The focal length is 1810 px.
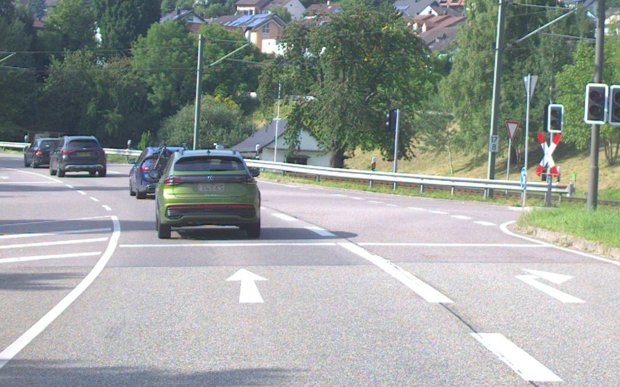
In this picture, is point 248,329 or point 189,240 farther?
point 189,240

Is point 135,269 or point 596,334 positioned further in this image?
point 135,269

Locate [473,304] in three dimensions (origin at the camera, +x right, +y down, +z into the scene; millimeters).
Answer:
(1583, 1070, 17513)

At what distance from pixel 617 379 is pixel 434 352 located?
1.79 m

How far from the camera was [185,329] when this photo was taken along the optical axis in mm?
14942

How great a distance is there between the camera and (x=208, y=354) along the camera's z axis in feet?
43.5

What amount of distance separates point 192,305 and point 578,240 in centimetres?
1261

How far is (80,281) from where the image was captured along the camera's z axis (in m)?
20.0

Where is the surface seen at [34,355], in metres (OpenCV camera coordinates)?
(-1.99, 1.16, 13.09)

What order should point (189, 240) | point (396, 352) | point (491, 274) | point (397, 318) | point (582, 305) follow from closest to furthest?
point (396, 352)
point (397, 318)
point (582, 305)
point (491, 274)
point (189, 240)

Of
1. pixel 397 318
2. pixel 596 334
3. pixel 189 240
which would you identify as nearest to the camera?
pixel 596 334

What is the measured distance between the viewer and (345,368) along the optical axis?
40.6ft

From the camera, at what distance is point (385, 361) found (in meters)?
12.9

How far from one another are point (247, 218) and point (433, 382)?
17.5 m

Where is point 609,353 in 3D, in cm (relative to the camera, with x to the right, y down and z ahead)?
(224, 119, 1349)

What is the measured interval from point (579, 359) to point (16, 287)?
804 cm

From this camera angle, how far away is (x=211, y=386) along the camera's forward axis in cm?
1144

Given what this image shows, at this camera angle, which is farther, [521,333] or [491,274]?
[491,274]

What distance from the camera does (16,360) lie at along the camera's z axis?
502 inches

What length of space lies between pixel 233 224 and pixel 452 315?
42.7 feet

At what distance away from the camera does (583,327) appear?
1517 centimetres

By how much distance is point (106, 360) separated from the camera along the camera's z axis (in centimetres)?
1284

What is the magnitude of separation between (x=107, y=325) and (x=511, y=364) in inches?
160
